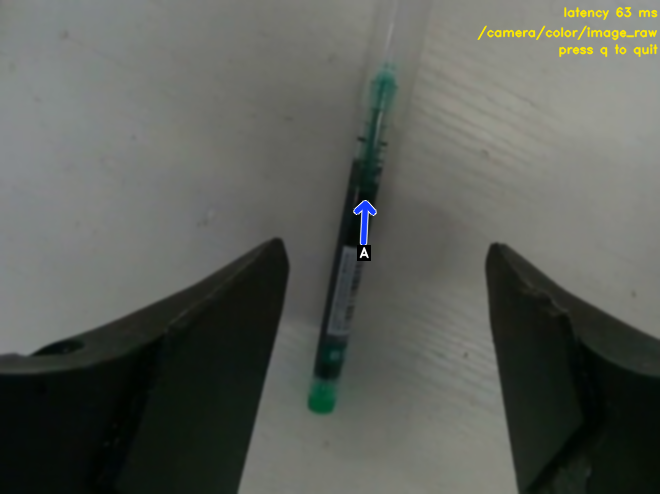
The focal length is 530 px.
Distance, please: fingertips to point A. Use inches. Approximately 0.9 inches.
